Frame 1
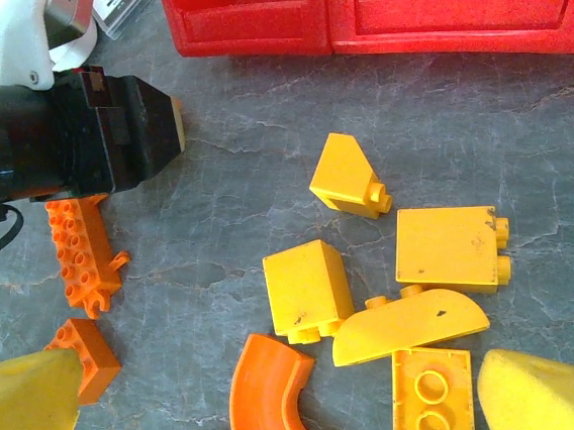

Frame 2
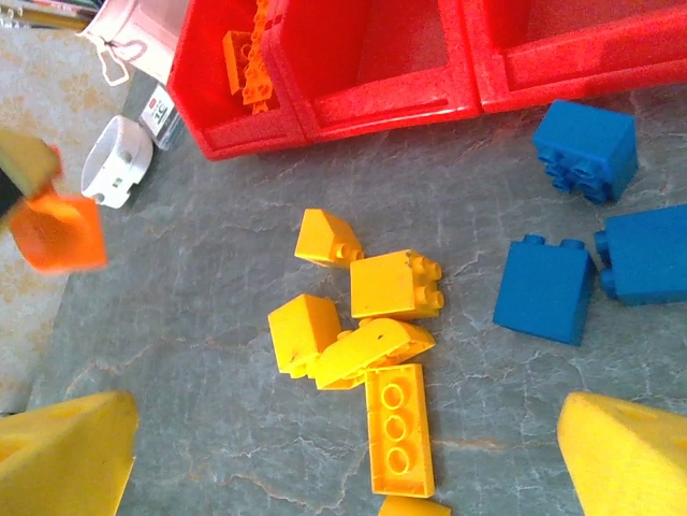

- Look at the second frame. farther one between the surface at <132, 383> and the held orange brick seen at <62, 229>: the surface at <132, 383>
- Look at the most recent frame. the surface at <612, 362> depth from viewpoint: 18.2 cm
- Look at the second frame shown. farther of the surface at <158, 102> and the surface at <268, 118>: the surface at <158, 102>
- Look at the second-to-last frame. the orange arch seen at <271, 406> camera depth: 18.9 cm
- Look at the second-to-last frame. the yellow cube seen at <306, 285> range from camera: 18.3 cm
